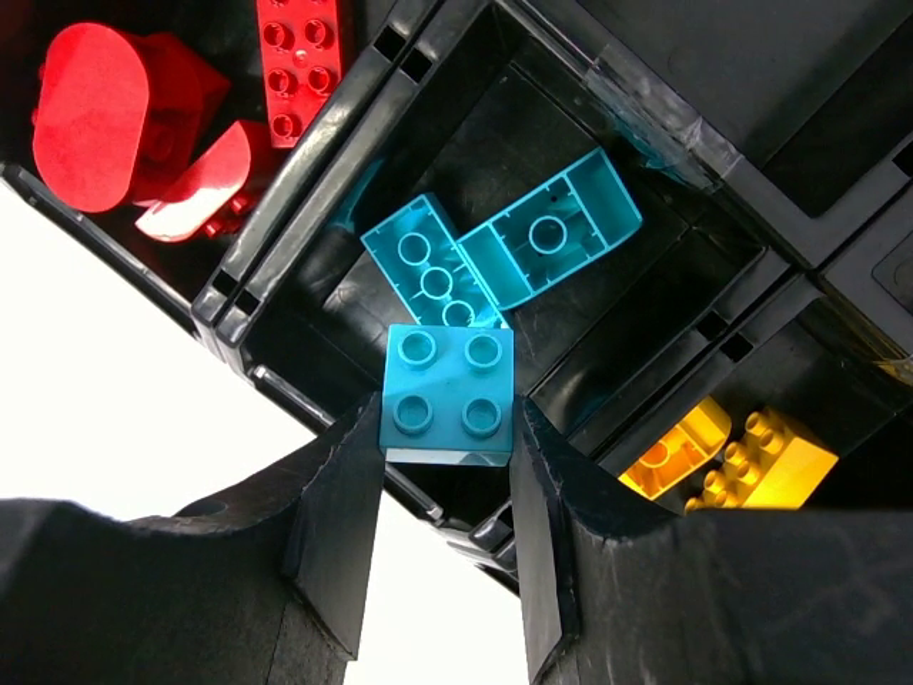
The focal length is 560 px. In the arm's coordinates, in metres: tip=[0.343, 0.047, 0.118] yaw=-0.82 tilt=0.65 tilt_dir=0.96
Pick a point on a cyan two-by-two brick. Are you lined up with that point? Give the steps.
Cyan two-by-two brick: at (448, 393)
Where the gripper would land if it went straight down: (447, 408)
Error right in the image ≈ 0.001 m
Error up in the image ≈ 0.007 m
Image right, in the arm's axes = (cos(yaw), sin(yaw)) = (cos(-0.82), sin(-0.82)) = (0.682, -0.731)
Image up, in the arm's axes = (-sin(yaw), cos(yaw)) = (0.731, 0.682)
Move = error right × image right + error up × image up = 0.001 × (0.682, -0.731) + 0.007 × (0.731, 0.682) = (0.006, 0.004) m
Target = tip + move = (0.343, 0.047) + (0.006, 0.004) = (0.349, 0.051) m
Distance to move = √(0.006² + 0.004²) = 0.007 m
Lined up (within 0.02 m)? 0.007 < 0.02, so yes
